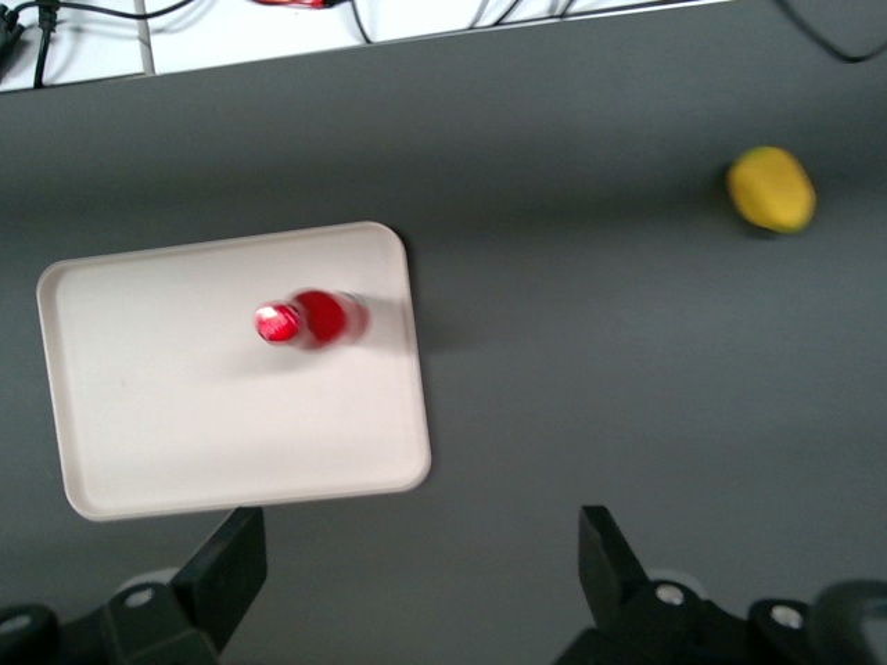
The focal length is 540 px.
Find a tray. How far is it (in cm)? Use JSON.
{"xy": [168, 417], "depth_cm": 54.9}
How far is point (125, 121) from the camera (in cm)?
54.2
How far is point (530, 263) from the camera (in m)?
0.533
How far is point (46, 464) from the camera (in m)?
0.555
